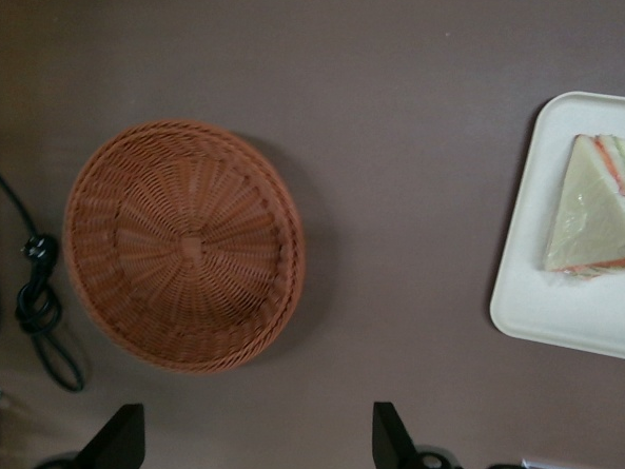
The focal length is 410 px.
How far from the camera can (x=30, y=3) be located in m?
0.51

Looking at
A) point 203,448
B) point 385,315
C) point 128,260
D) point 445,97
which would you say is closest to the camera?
point 445,97

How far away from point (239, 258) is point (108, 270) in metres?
0.17

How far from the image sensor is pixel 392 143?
46.0 cm

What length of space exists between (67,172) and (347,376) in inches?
17.62

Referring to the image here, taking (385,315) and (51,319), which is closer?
(385,315)

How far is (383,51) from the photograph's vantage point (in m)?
0.45

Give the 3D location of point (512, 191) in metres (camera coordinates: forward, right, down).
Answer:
(0.445, 0.219, -0.047)

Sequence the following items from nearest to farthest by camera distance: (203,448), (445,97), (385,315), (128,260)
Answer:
(445,97), (385,315), (128,260), (203,448)

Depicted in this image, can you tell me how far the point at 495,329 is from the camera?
47.0 cm

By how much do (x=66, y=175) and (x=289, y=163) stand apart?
29.9cm

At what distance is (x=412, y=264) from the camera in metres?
0.47

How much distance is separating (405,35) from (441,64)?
50mm

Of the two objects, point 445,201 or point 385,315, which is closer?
point 445,201

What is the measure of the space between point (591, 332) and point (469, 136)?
0.26 m

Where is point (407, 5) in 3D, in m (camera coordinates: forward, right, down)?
(0.437, 0.101, -0.243)

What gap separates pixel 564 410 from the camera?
1.538 ft

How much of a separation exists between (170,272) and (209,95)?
0.22 meters

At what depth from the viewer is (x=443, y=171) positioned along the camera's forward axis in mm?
455

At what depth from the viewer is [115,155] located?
0.46 metres

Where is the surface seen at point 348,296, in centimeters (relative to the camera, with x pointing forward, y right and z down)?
(49.4, 4.3, 7.6)

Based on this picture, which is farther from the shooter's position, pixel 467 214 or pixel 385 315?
pixel 385 315

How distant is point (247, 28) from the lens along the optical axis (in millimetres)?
469
